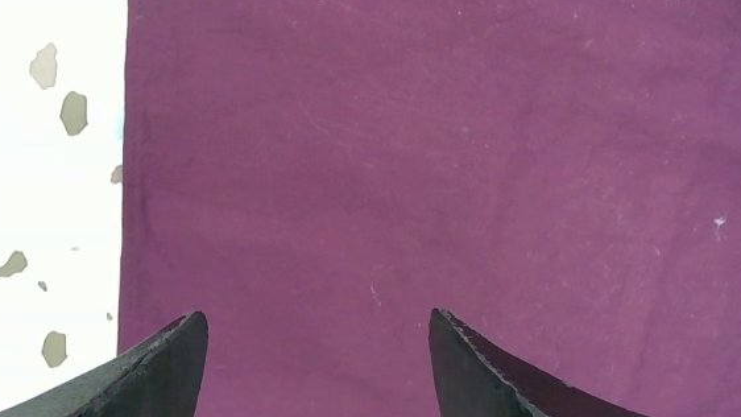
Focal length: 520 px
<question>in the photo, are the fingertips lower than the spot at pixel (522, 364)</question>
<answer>No.</answer>
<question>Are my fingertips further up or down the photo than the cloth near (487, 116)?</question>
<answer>In the photo, the fingertips appear further down.</answer>
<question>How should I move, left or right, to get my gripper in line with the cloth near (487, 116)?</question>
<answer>Right for the cloth near (487, 116).</answer>
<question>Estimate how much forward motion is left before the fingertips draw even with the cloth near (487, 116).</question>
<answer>Looks like 0.142 metres.</answer>
